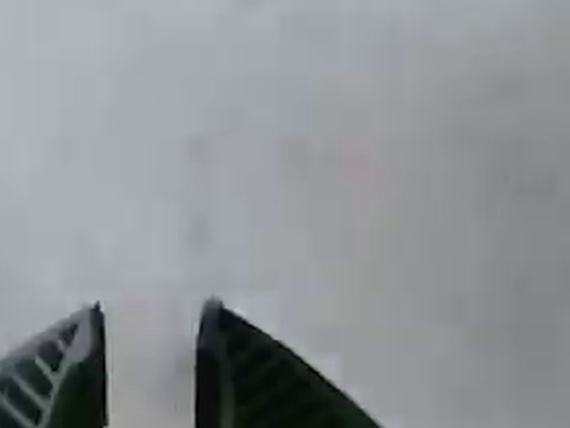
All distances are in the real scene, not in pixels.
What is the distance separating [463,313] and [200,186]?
56 millimetres

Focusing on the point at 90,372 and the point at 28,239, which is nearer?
the point at 90,372

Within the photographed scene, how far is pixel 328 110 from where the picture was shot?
0.174m

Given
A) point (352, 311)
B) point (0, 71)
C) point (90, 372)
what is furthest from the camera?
point (0, 71)

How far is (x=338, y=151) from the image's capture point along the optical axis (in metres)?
0.171

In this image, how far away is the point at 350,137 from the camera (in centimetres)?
17.1

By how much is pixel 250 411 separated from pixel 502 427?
5.4 cm

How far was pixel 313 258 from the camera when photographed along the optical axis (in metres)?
0.165

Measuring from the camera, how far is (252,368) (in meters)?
0.117

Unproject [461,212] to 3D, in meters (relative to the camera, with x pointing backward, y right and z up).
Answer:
(-0.160, 0.030, 0.000)

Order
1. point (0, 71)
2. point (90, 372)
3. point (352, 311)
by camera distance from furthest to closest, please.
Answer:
point (0, 71), point (352, 311), point (90, 372)

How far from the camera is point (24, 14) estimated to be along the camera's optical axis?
20.9 centimetres

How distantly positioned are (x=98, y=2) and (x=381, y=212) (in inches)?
3.43

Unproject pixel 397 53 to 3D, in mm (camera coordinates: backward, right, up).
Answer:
(-174, 21, 31)

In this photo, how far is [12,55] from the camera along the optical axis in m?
0.206

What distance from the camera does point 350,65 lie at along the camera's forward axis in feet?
0.578

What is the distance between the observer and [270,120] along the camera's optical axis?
0.178 meters

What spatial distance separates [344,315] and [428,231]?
21 mm

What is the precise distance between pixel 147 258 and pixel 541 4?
0.088 meters

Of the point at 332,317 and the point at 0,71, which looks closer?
the point at 332,317

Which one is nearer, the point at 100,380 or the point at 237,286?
the point at 100,380

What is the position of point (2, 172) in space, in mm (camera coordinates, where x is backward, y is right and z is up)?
(-194, -64, 9)
